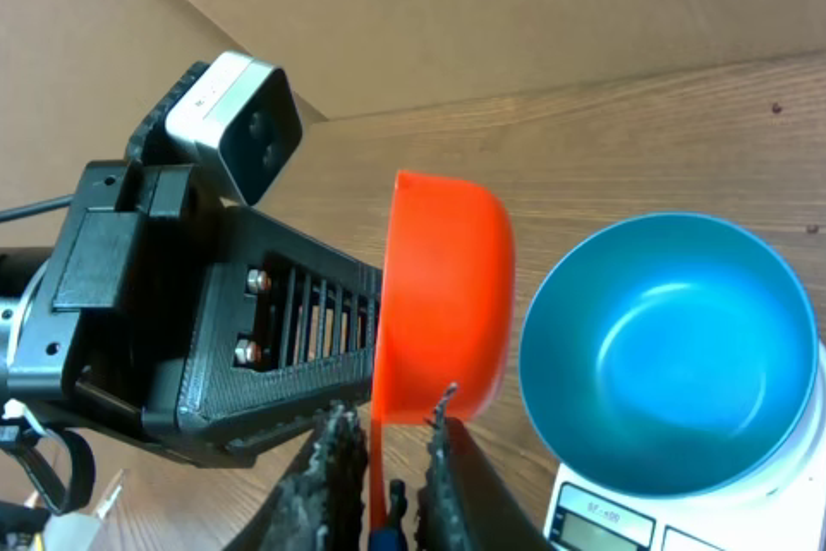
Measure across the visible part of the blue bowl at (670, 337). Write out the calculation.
Physical span ~ 16.1 cm
Edges: (657, 215), (679, 494)
Apparent span = sqrt((679 - 657)**2 + (494 - 215)**2) = 280 px
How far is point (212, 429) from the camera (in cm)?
14.0
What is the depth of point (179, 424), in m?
0.137
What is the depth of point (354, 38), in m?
0.711
